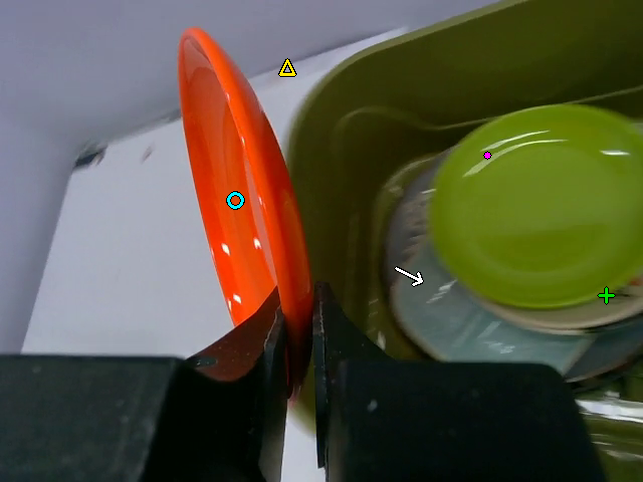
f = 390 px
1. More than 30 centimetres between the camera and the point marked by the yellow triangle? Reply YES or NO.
YES
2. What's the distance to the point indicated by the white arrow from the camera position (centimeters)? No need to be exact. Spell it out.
Thirty-two centimetres
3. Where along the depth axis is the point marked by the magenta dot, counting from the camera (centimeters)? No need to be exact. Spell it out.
Thirty centimetres
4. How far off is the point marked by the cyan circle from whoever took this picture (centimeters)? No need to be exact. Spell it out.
Twenty-one centimetres
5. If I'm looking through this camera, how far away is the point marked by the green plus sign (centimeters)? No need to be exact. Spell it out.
Twenty-three centimetres
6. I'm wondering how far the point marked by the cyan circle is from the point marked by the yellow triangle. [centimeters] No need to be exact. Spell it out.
Forty-seven centimetres
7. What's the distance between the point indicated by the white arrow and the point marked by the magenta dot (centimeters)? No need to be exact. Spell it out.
Eleven centimetres
